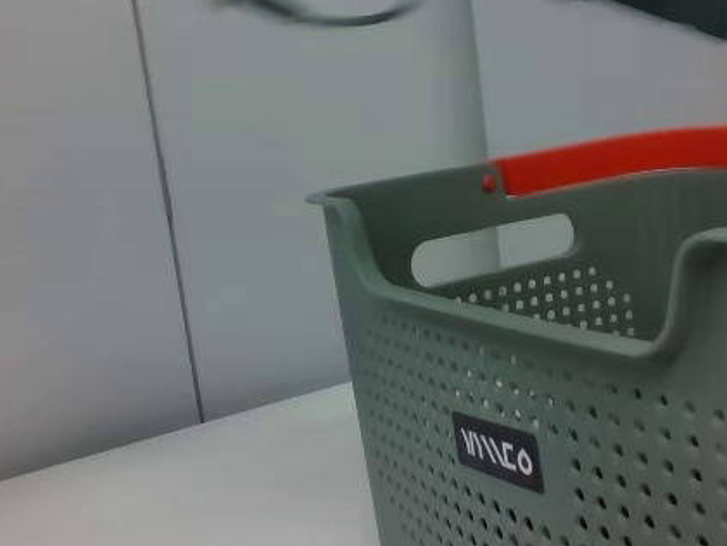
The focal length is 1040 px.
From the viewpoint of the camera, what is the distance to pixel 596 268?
61.4 cm

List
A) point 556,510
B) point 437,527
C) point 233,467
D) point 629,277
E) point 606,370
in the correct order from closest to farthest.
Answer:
point 606,370
point 556,510
point 437,527
point 629,277
point 233,467

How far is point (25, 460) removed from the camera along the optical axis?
0.811m

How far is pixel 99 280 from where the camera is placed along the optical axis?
819mm

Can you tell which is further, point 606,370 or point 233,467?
point 233,467

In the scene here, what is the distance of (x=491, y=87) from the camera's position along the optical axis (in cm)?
85.5

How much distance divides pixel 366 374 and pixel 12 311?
40.1 centimetres

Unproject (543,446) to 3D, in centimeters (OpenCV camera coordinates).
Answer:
(6.2, 6.0, 36.5)

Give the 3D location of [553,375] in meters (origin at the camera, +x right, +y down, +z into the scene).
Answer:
(0.063, 0.034, 0.349)

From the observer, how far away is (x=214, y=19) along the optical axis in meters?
0.823

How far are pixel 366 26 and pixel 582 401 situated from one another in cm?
59.0

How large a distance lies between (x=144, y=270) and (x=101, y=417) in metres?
0.120

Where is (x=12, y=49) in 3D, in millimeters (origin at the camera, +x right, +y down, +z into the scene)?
(-258, -165, 769)

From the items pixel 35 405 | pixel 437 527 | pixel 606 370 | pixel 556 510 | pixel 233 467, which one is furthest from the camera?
pixel 35 405

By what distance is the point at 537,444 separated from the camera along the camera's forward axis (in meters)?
0.367

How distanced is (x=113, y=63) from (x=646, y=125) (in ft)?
1.318

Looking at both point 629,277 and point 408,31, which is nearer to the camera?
point 629,277

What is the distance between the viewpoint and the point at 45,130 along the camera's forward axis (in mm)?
787

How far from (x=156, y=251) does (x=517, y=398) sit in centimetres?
51.6

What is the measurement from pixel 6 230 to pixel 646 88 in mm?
471

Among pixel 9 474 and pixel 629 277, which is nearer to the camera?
pixel 629 277

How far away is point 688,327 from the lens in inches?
11.31

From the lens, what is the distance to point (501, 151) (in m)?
0.861
